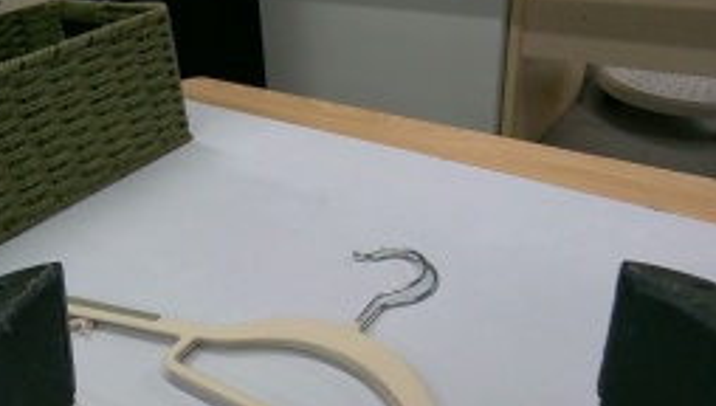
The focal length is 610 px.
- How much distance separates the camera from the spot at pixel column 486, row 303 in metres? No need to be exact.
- approx. 0.4 meters
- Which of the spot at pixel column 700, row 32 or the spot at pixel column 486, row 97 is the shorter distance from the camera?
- the spot at pixel column 700, row 32
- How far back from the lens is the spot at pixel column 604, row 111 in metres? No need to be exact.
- approx. 2.0 meters
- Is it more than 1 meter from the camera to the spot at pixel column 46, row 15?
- no
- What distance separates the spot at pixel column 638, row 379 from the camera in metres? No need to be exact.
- approx. 0.1 meters
